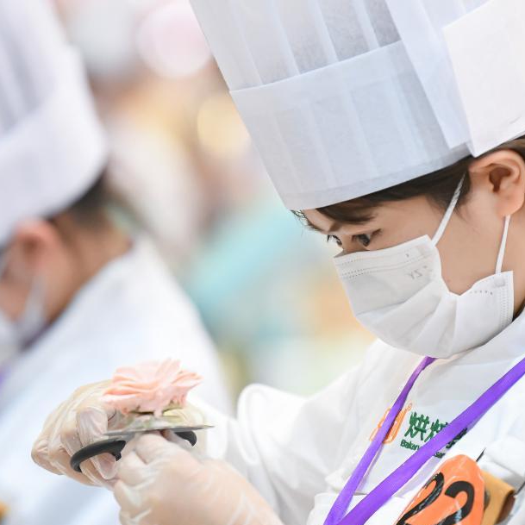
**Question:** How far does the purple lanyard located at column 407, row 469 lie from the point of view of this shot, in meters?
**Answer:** about 1.2 meters

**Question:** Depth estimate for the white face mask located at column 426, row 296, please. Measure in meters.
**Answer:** about 1.2 meters

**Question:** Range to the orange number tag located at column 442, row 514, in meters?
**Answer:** about 1.2 meters

